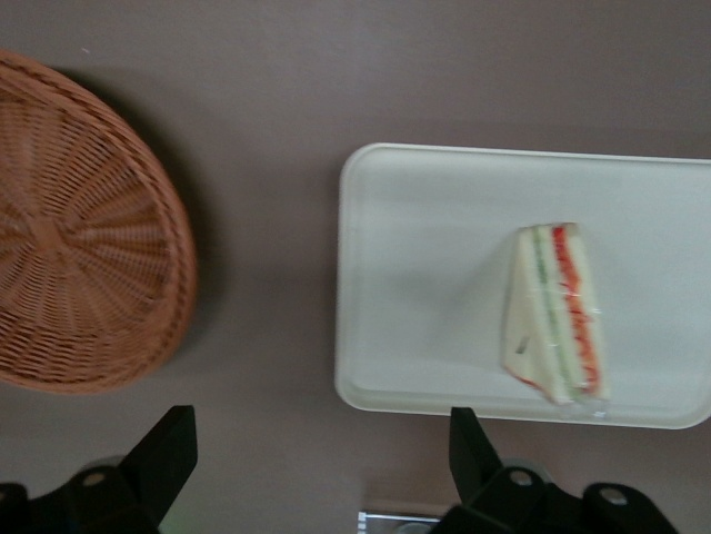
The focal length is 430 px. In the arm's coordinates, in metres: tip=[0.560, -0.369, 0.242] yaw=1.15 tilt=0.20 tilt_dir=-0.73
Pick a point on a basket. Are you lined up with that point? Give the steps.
Basket: at (78, 289)
Where the gripper would land: (358, 240)
Gap right in the image ~ -0.270 m
Gap up in the image ~ -0.048 m
Image right, in the arm's axes = (cos(yaw), sin(yaw)) = (cos(1.15), sin(1.15)) = (0.408, 0.913)
Image up, in the arm's axes = (-sin(yaw), cos(yaw)) = (-0.913, 0.408)
Move = gap right * image right + gap up * image up = -0.270 * (0.408, 0.913) + (-0.048) * (-0.913, 0.408) = (-0.066, -0.266) m
Goal = tip + move = (0.560, -0.369) + (-0.066, -0.266) = (0.494, -0.635) m
Distance to move = sqrt((-0.066)**2 + (-0.266)**2) = 0.274 m
Lined up (within 0.02 m)? 0.274 >= 0.02, so no
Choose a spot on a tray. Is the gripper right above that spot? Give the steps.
Tray: at (422, 289)
Where the gripper would land: (358, 240)
Gap right in the image ~ 0.059 m
Gap up in the image ~ -0.048 m
Image right, in the arm's axes = (cos(yaw), sin(yaw)) = (cos(1.15), sin(1.15)) = (0.408, 0.913)
Image up, in the arm's axes = (-sin(yaw), cos(yaw)) = (-0.913, 0.408)
Move = gap right * image right + gap up * image up = 0.059 * (0.408, 0.913) + (-0.048) * (-0.913, 0.408) = (0.068, 0.034) m
Goal = tip + move = (0.560, -0.369) + (0.068, 0.034) = (0.628, -0.335) m
Distance to move = sqrt(0.068**2 + 0.034**2) = 0.076 m
Lined up (within 0.02 m)? 0.076 >= 0.02, so no
